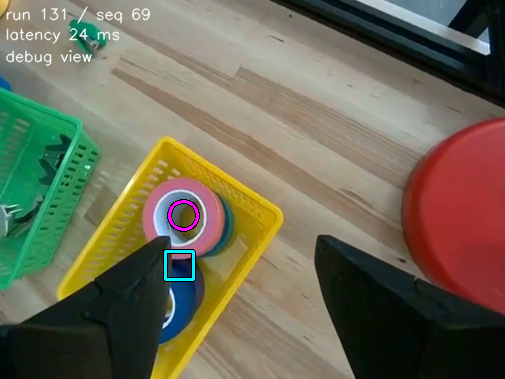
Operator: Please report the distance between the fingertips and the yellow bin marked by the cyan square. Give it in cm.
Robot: 16.5 cm.
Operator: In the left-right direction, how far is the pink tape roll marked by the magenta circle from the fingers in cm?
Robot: 4.0 cm left.
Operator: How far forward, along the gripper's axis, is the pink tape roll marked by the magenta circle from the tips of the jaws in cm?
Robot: 18.3 cm.
